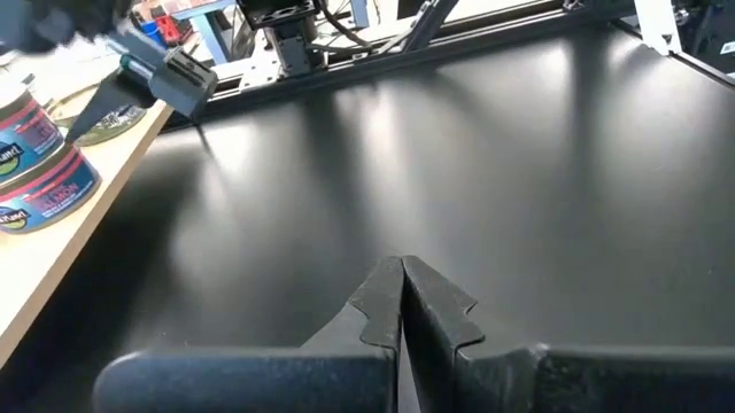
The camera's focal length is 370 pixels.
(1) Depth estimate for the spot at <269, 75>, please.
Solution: Approximately 47.7 cm.
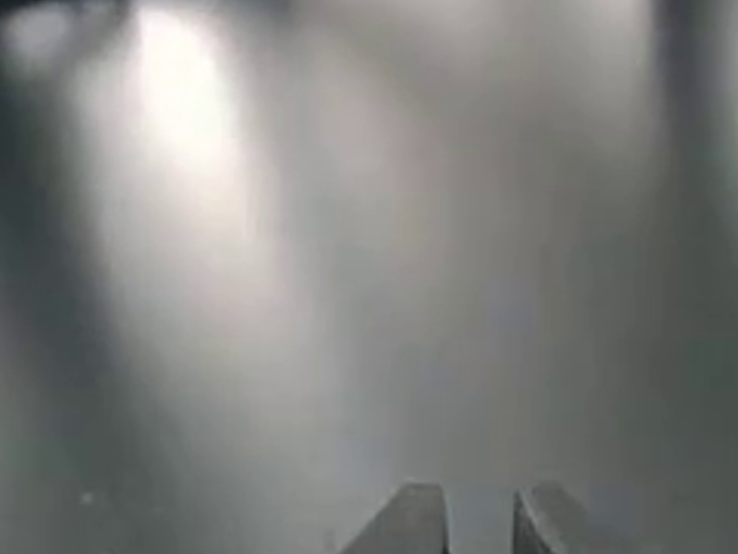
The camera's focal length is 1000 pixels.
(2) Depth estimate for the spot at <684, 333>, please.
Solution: Approximately 21.6 cm.
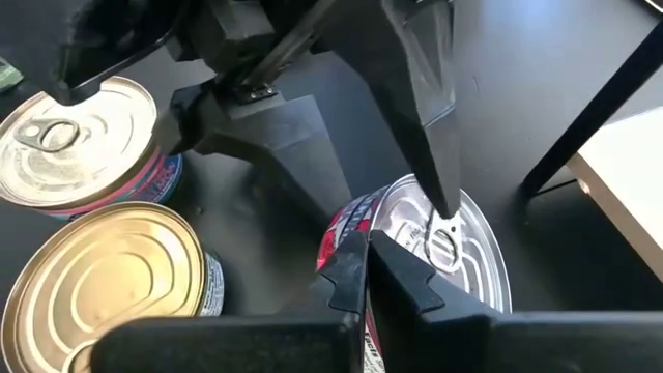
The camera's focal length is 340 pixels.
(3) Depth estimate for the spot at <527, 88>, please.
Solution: Approximately 24.2 cm.
